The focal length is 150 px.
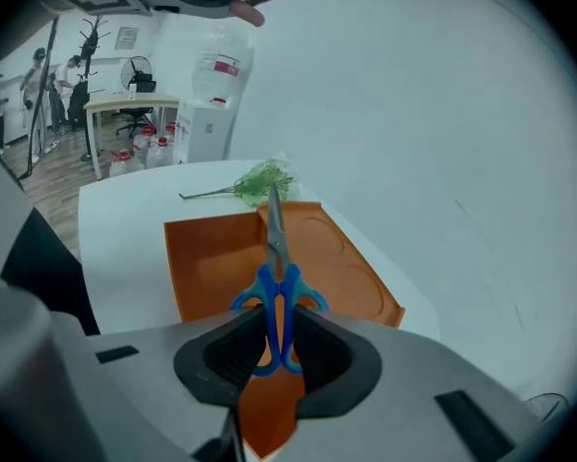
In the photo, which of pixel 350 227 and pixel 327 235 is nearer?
pixel 327 235

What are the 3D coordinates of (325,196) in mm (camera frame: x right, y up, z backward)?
(174, 163, -689)

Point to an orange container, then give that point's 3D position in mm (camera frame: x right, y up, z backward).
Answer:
[207,258], at (-103, -36, -176)

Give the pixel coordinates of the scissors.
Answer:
[275,265]

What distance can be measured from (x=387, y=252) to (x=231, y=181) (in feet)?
2.219

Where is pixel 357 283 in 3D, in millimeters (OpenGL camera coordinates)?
(96, -73, -194)

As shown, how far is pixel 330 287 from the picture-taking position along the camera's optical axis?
0.558ft

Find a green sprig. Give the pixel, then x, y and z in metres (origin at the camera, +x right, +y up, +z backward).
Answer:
[263,183], at (-0.051, 0.099, -0.300)

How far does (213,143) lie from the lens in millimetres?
773

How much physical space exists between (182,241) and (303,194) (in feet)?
1.324

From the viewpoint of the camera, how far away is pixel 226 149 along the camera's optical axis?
0.907 metres

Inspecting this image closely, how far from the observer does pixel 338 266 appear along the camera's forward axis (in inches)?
7.84

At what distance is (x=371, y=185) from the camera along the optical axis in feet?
1.854

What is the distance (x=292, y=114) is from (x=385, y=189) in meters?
0.538

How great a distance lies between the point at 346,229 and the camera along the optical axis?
46.1 centimetres

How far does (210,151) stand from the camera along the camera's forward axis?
2.600 feet

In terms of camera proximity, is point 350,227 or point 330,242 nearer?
point 330,242

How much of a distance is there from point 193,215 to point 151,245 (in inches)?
3.24

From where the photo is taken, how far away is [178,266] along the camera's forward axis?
0.152 m

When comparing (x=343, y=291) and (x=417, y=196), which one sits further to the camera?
(x=417, y=196)
